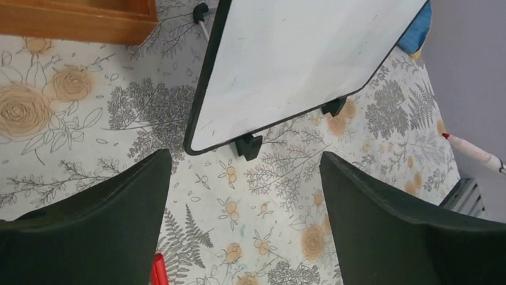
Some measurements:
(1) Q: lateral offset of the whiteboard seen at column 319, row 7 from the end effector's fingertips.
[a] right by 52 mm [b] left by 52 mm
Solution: a
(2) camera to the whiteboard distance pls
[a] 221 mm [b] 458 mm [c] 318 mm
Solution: a
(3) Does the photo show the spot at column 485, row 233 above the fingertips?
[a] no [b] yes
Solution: a
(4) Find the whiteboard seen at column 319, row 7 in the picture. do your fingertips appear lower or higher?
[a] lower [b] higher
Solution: a
